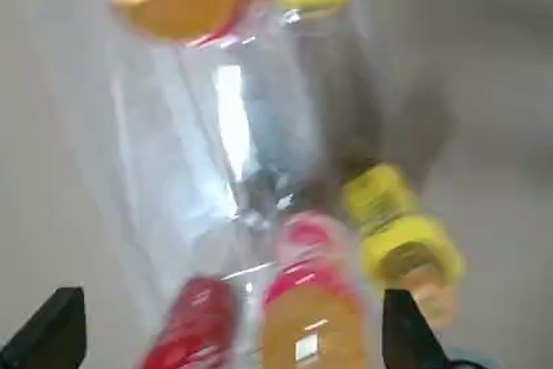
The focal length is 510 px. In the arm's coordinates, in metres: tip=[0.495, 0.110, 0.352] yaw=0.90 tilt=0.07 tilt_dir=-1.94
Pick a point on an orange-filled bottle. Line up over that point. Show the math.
Orange-filled bottle: pixel (313, 364)
Going straight down, the gripper lands at: (285, 130)
Gap right in the image: about 0.025 m
Gap up in the image: about -0.089 m
Image right, in the arm's axes = (cos(yaw), sin(yaw)) = (cos(0.90), sin(0.90)) = (0.622, 0.783)
Image up, in the arm's axes = (-sin(yaw), cos(yaw)) = (-0.783, 0.622)
Move = gap right * image right + gap up * image up = 0.025 * (0.622, 0.783) + (-0.089) * (-0.783, 0.622) = (0.085, -0.036) m
Goal = tip + move = (0.495, 0.110) + (0.085, -0.036) = (0.580, 0.074) m
Length of the move = sqrt(0.085^2 + (-0.036)^2) = 0.092 m
Lined up already (within 0.02 m)? 0.092 >= 0.02, so no
